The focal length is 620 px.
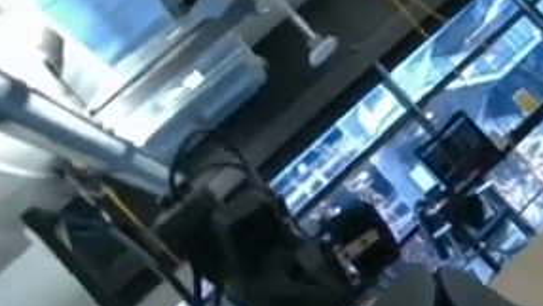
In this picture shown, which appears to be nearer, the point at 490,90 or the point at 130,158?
the point at 130,158

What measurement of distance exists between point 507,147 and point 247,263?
3.664 meters

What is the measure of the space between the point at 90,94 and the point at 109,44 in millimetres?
498

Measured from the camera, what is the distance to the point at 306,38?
430.9 centimetres

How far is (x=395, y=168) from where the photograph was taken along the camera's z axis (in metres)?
4.060

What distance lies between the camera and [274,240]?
0.517m

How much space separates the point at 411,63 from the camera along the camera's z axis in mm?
4120

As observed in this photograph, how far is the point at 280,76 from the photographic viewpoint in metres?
4.337

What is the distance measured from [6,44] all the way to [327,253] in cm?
278.7

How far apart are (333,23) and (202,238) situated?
3913mm

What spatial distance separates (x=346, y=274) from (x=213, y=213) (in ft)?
0.411

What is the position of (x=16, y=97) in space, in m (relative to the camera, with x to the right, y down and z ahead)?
(-0.917, -0.197, 2.489)

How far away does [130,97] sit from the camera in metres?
3.687

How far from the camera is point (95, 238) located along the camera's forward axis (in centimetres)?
243.1

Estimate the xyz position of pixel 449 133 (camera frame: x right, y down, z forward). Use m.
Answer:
(1.171, -0.127, 3.962)

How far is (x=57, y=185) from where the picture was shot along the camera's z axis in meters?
4.075

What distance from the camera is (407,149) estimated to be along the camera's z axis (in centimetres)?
405.5

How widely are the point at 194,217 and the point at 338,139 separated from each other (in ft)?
12.126

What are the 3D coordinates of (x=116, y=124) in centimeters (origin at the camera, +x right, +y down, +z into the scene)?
(-85.4, -15.6, 375.7)
